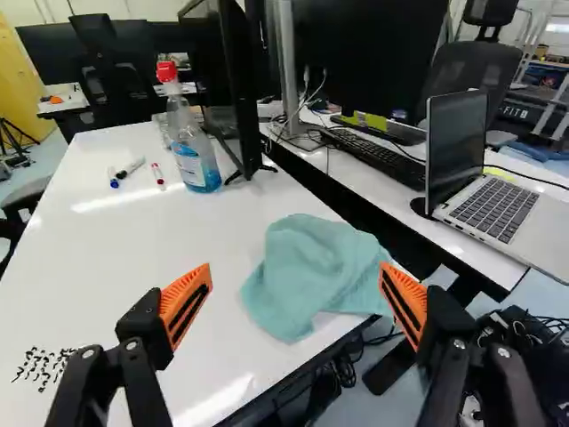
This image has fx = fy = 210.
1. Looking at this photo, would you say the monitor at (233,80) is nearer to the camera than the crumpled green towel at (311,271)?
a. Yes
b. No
b. No
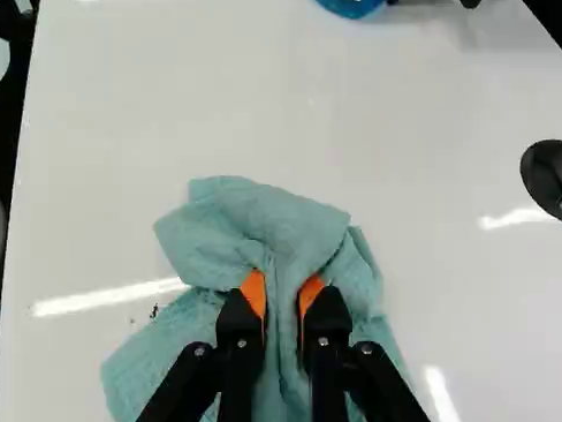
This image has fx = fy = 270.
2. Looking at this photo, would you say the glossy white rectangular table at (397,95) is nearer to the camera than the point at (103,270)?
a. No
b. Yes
a. No
